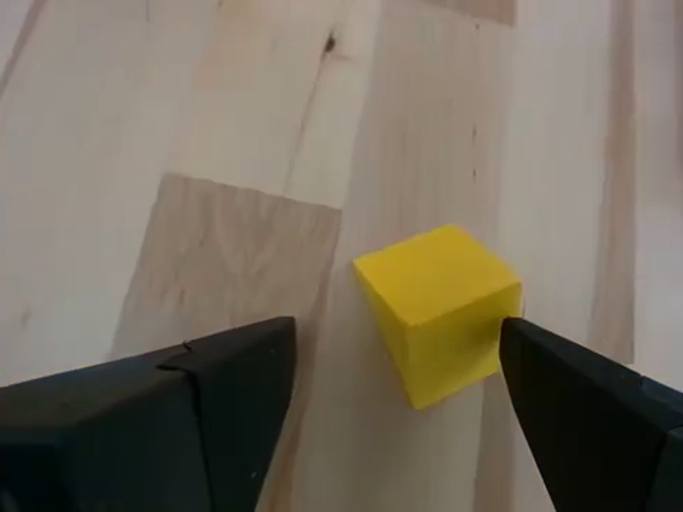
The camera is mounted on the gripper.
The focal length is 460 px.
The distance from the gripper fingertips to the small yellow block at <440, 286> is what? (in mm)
17
